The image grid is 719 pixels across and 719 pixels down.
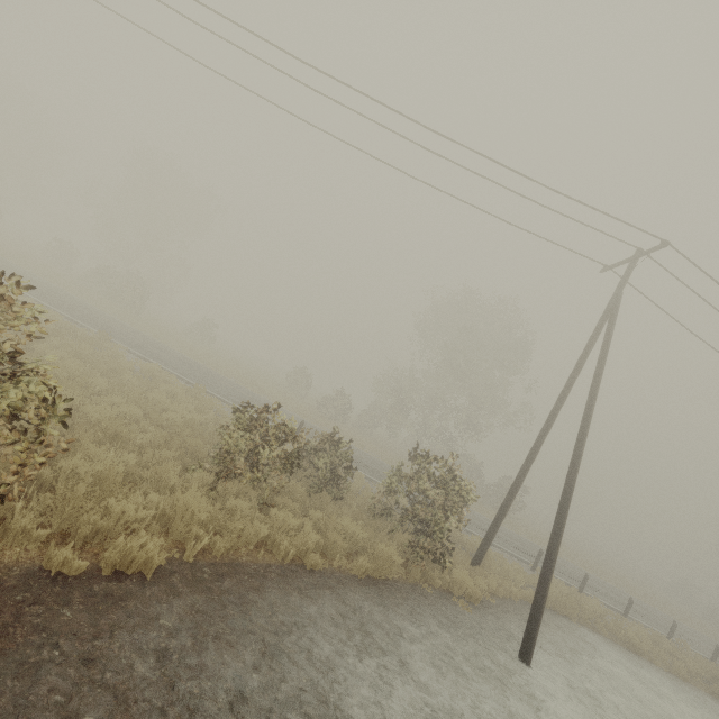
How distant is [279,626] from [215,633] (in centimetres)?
105

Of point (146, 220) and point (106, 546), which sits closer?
point (106, 546)

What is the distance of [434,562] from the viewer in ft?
31.6

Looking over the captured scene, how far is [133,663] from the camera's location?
3.69 m

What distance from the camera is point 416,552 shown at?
9156mm

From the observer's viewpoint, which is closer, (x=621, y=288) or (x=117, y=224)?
(x=621, y=288)

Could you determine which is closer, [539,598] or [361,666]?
[361,666]

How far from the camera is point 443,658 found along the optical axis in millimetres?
6715

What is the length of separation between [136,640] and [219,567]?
73.0 inches

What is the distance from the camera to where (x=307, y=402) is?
112ft

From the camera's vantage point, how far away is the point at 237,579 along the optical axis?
5727 mm

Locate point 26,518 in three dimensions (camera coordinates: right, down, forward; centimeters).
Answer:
(-405, 193, 438)

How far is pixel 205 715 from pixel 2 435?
375 centimetres

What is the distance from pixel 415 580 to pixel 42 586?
752cm

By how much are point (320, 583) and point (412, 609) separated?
7.96 feet

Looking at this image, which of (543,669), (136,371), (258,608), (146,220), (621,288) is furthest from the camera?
(146,220)

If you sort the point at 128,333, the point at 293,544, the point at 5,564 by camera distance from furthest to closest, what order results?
1. the point at 128,333
2. the point at 293,544
3. the point at 5,564

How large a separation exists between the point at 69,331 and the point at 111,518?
1147 centimetres

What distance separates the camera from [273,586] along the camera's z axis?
6.03 m

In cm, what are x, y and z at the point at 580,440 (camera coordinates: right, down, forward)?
(623, 230, 1015)

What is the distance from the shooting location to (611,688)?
9.51m

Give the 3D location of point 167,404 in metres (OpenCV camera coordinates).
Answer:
(-5.62, 1.33, 10.55)
